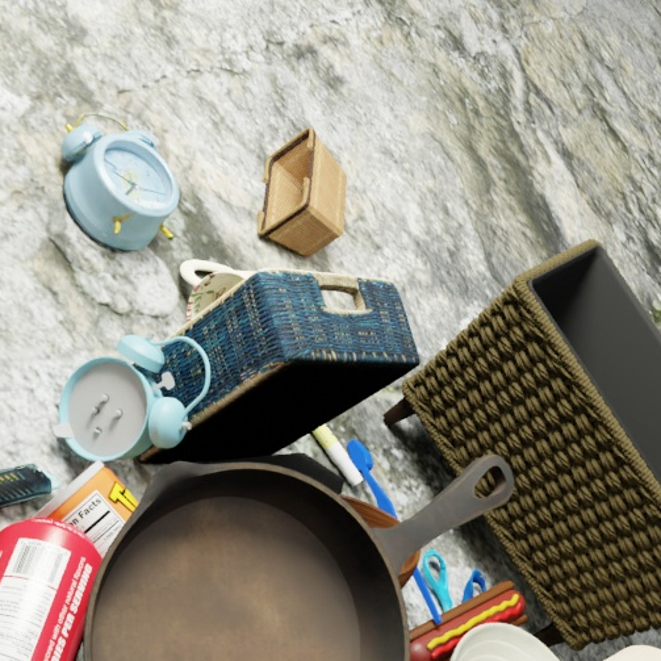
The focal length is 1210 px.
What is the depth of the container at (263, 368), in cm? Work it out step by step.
Edge pixels: (140, 457), (402, 300)
Real span ≈ 22.7 cm
Span in pixels = √((402 − 140)² + (457 − 300)²) = 305 px
Distance = focal length × real span / span in pixels = 1210 × 22.7 / 305 = 90.1 cm
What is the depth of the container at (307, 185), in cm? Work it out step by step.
Edge pixels: (306, 129), (306, 256)
Real span ≈ 12.2 cm
Span in pixels = 256 − 129 = 127 px
Distance = focal length × real span / span in pixels = 1210 × 12.2 / 127 = 116.2 cm
